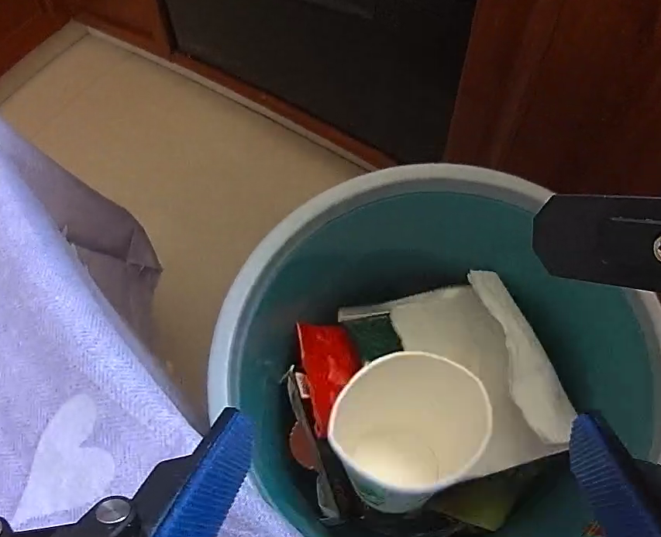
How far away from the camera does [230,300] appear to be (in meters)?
0.223

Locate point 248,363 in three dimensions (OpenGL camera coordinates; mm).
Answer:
(-42, -47, -231)

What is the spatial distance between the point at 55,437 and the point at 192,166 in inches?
29.34

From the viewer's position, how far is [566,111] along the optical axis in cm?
41.9

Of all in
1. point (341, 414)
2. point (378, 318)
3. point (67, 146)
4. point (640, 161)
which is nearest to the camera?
point (341, 414)

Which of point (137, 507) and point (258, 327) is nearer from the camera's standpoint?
point (137, 507)

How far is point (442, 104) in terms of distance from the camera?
0.535m

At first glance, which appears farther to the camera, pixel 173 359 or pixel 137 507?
pixel 173 359

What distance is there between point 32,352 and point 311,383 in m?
0.166

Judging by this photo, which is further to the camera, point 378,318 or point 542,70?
point 542,70

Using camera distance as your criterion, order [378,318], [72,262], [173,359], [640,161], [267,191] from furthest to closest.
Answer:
[267,191], [173,359], [640,161], [378,318], [72,262]

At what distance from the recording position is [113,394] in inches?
6.03

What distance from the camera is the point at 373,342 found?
1.012 feet

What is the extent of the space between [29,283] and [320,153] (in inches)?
27.15

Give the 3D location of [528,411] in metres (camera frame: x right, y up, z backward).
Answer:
(0.115, -0.084, -0.252)

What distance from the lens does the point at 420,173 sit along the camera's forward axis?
0.256 metres

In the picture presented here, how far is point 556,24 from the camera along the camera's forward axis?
0.352 meters

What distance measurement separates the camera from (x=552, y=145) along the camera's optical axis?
1.521ft

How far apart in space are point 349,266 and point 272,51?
0.517 m

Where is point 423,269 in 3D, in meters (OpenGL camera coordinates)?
(0.062, 0.000, -0.315)

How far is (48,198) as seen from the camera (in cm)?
35.9

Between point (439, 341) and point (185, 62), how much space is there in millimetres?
807

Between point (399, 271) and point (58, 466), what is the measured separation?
237mm
